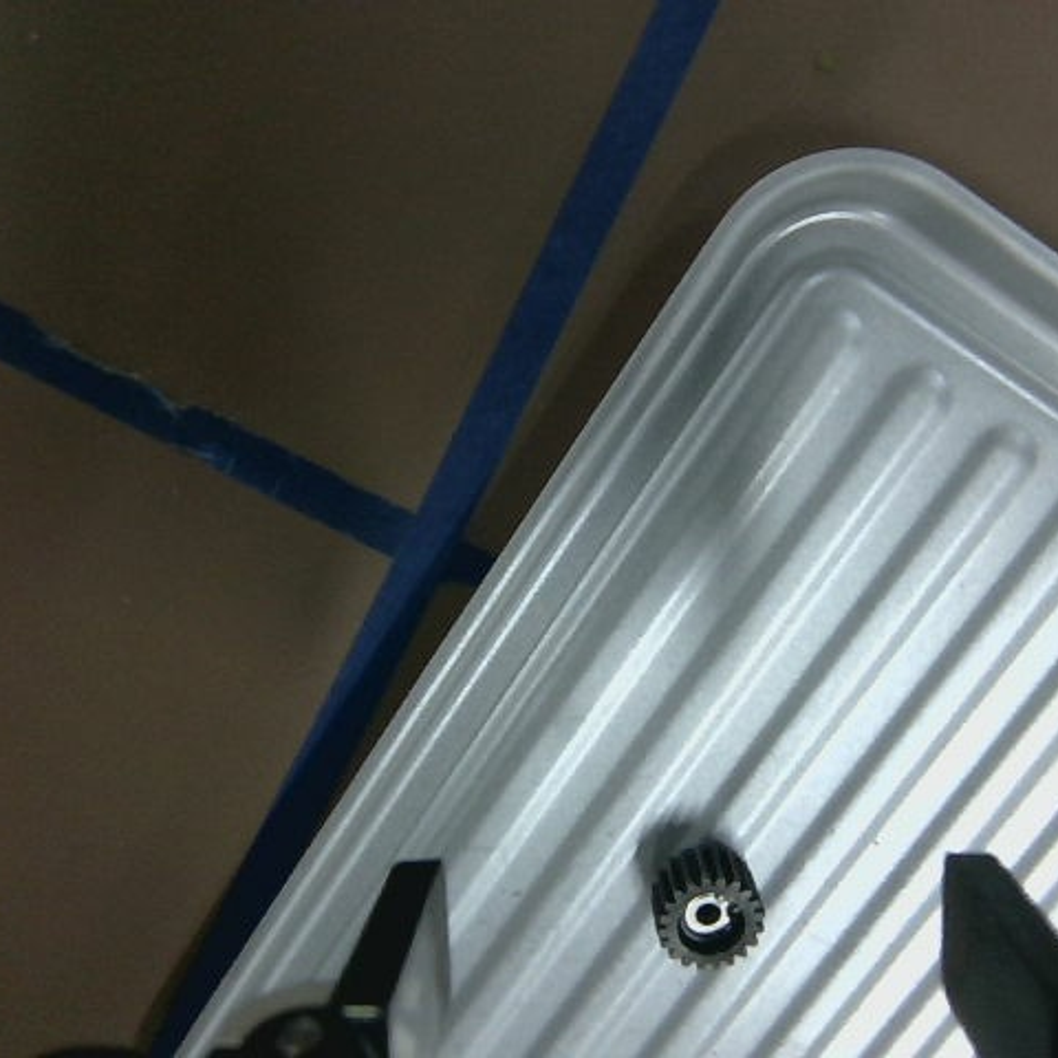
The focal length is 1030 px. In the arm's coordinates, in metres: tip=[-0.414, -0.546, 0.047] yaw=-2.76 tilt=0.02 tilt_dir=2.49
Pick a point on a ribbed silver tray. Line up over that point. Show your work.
Ribbed silver tray: pixel (964, 616)
Spot straight below the gripper: (671, 785)
Offset right in the image ~ 0.058 m
Offset up in the image ~ 0.034 m
Image right, in the arm's axes = (cos(yaw), sin(yaw)) = (cos(-2.76), sin(-2.76)) = (-0.928, -0.372)
Image up, in the arm's axes = (-sin(yaw), cos(yaw)) = (0.372, -0.928)
Move = offset right * image right + offset up * image up = 0.058 * (-0.928, -0.372) + 0.034 * (0.372, -0.928) = (-0.041, -0.053) m
Target = tip + move = (-0.414, -0.546) + (-0.041, -0.053) = (-0.455, -0.599) m
Length of the move = sqrt((-0.041)**2 + (-0.053)**2) = 0.067 m
Lined up before moving (within 0.02 m)? 0.067 >= 0.02, so no
